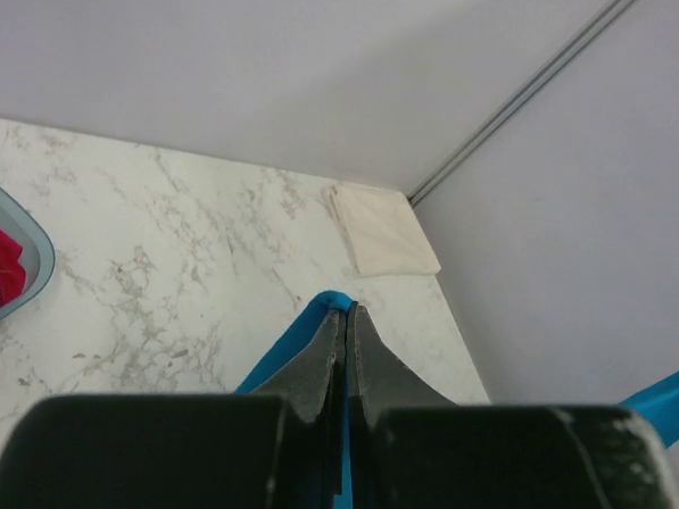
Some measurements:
Taking 30cm as the threshold, is pixel (91, 215) beyond it from the camera? Reply YES or NO. YES
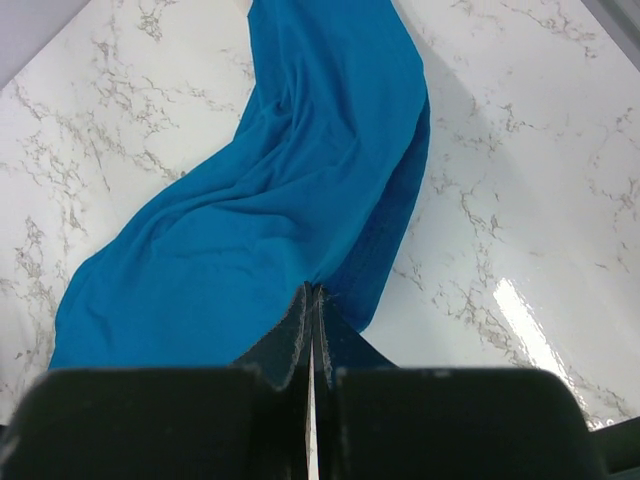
Taking 25cm as the threshold, is pixel (68, 299) beyond it from the camera? Reply YES or NO. YES
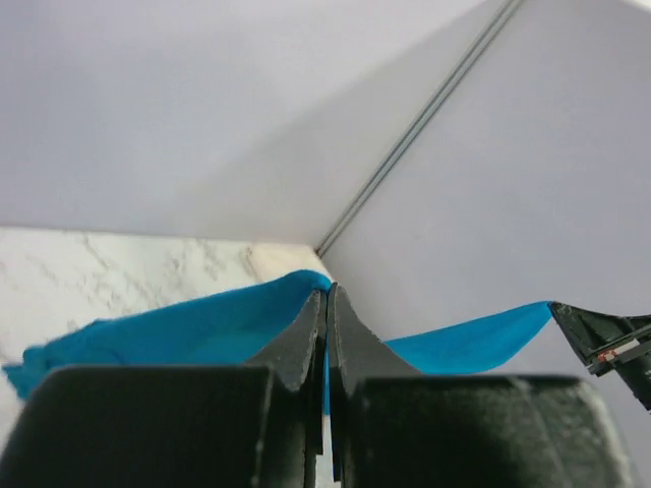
Taking 40cm as the threshold, is pixel (536, 124) beyond it from the camera? Reply YES or NO. YES
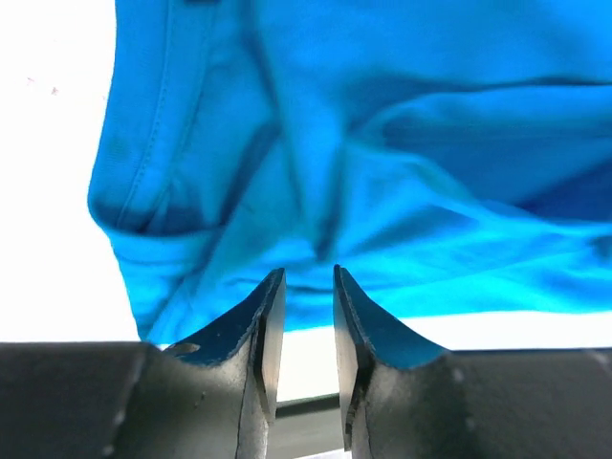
Taking 7cm as the threshold, is pixel (355, 124) beyond it from the camera? Reply YES or NO. YES
